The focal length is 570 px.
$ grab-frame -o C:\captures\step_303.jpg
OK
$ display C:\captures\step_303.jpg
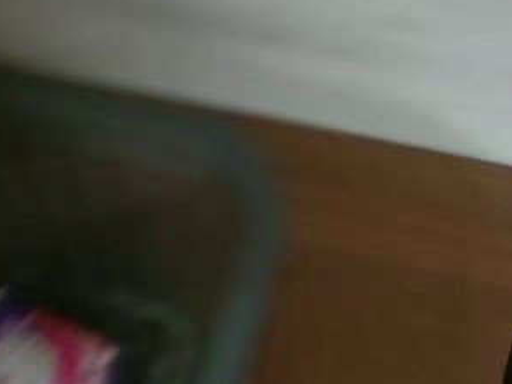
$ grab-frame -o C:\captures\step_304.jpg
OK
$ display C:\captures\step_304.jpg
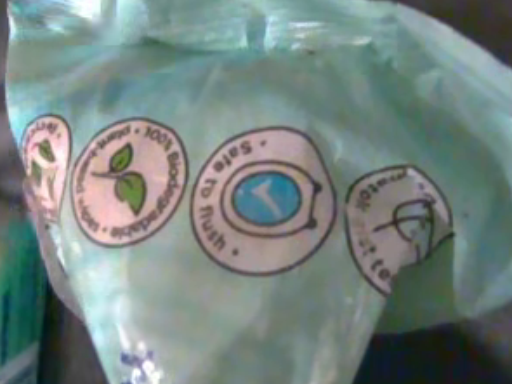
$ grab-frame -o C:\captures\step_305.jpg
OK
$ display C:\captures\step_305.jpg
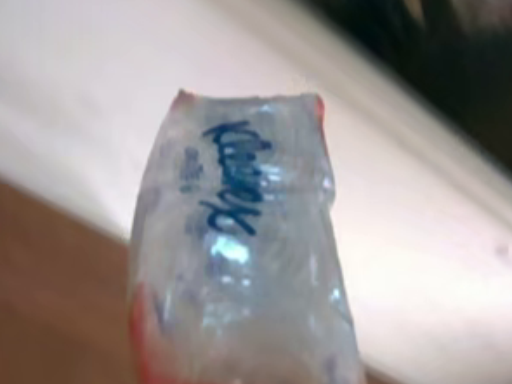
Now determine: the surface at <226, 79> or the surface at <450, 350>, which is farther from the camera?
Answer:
the surface at <450, 350>
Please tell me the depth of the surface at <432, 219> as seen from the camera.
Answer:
706 mm
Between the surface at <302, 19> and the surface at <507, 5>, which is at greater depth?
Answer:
the surface at <507, 5>
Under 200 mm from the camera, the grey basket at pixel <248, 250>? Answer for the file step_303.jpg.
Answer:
no
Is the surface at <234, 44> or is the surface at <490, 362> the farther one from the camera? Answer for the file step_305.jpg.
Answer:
the surface at <490, 362>
